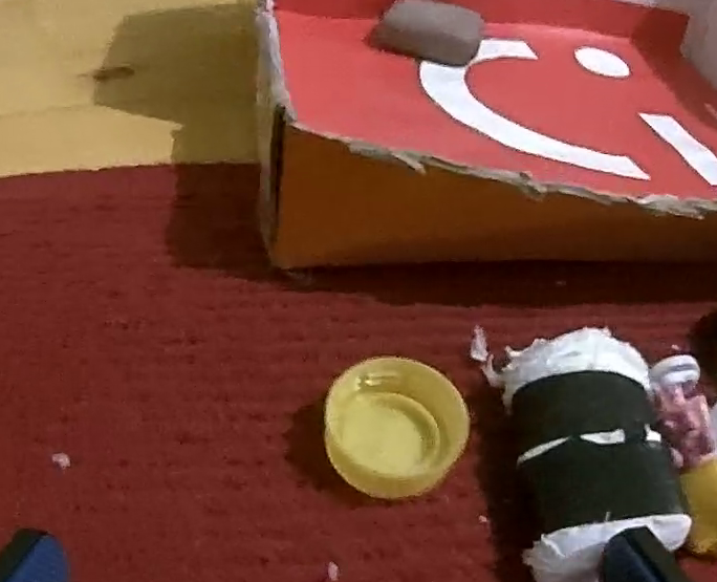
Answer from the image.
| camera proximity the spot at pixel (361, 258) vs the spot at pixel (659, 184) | The spot at pixel (361, 258). |
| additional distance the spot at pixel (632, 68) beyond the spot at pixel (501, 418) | 17.0 centimetres. |
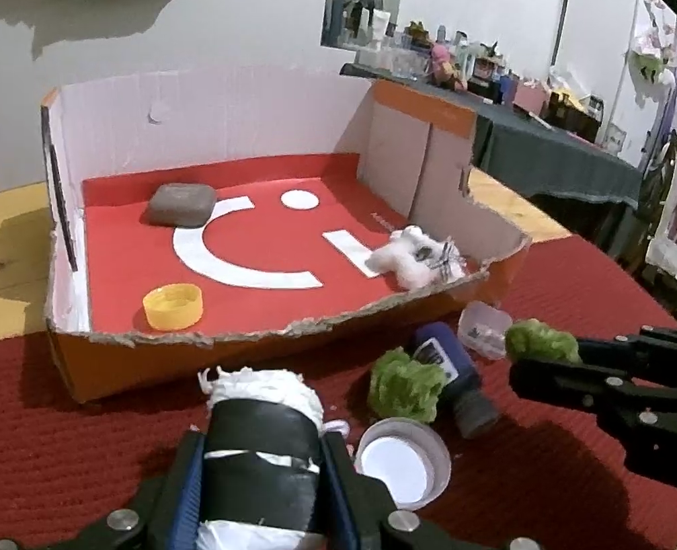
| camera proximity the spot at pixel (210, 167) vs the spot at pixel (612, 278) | The spot at pixel (210, 167). |
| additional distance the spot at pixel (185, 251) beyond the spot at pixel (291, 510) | 16.5 centimetres. |
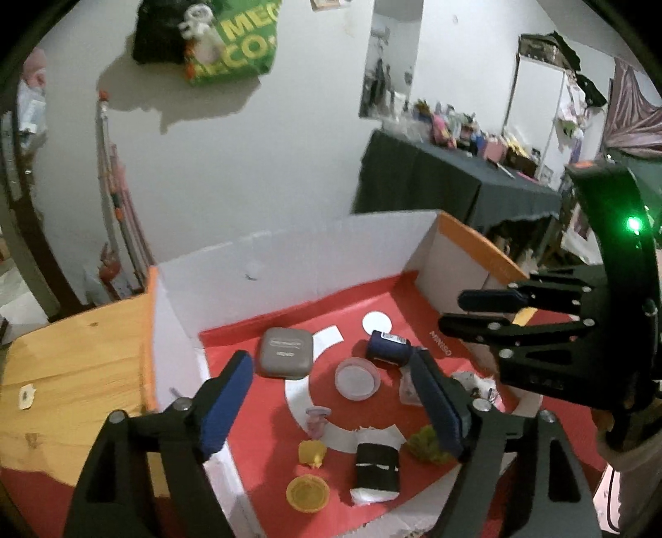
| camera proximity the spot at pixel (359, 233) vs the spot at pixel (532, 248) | The spot at pixel (359, 233). |
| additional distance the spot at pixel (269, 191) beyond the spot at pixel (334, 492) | 92.2 centimetres. |
